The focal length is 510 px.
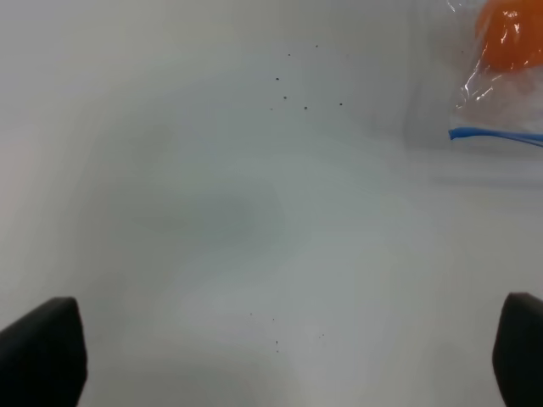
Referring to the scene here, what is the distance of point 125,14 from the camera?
1.831ft

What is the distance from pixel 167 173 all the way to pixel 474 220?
0.256 metres

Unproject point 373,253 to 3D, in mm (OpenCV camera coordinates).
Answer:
(79, 41, 398)

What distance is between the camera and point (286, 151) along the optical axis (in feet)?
1.488

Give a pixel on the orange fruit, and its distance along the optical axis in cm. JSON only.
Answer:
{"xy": [509, 39], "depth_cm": 49.3}

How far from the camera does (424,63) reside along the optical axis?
1.653 feet

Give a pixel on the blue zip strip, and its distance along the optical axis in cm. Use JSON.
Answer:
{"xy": [496, 134], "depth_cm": 45.5}

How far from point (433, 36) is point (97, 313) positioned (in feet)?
1.334

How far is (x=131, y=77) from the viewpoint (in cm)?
50.8

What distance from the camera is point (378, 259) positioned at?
0.395m

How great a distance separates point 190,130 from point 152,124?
0.120ft

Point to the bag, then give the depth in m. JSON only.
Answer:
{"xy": [492, 85], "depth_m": 0.486}

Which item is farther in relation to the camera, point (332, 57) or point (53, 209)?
point (332, 57)

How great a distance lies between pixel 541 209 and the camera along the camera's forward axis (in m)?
0.414

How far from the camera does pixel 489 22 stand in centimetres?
51.0

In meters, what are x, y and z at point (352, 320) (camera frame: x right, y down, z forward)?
(0.059, 0.086, 0.371)

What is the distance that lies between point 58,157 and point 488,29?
1.388 ft

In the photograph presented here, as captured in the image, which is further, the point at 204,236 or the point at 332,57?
the point at 332,57

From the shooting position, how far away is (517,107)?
1.543 feet
